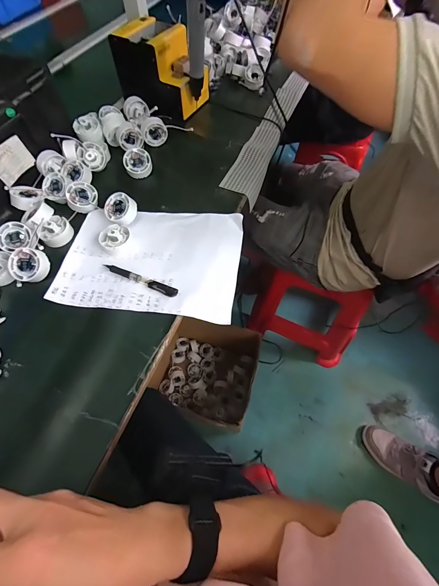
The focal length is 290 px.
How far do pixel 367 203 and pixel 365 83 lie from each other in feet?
0.940

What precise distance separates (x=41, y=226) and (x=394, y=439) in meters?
1.140

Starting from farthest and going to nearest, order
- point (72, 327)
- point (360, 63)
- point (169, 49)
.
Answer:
point (169, 49), point (72, 327), point (360, 63)

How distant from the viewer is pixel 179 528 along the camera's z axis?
22.3cm

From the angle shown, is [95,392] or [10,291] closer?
[95,392]

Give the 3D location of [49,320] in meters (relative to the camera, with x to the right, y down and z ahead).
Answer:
(-0.262, 0.042, 0.442)

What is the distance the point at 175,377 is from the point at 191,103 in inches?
33.57

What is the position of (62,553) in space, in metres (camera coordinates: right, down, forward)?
(-0.099, 0.164, 0.182)

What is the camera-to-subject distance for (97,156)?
0.597 meters

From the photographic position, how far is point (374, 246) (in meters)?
0.600

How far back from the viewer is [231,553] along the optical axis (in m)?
0.236

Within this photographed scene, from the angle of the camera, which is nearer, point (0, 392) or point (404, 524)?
point (0, 392)

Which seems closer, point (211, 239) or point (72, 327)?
point (72, 327)

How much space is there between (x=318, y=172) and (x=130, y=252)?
25.22 inches

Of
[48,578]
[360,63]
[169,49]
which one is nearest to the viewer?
[48,578]

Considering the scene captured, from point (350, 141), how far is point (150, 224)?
993mm

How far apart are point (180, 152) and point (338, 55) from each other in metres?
0.425

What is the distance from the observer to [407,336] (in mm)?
1099

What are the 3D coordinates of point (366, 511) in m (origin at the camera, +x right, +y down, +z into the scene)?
(0.120, 0.178, 0.236)

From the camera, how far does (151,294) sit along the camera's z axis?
45.5 cm

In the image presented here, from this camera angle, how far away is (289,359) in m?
1.118

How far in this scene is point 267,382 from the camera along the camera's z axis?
1120mm

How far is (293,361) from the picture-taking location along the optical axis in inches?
43.88
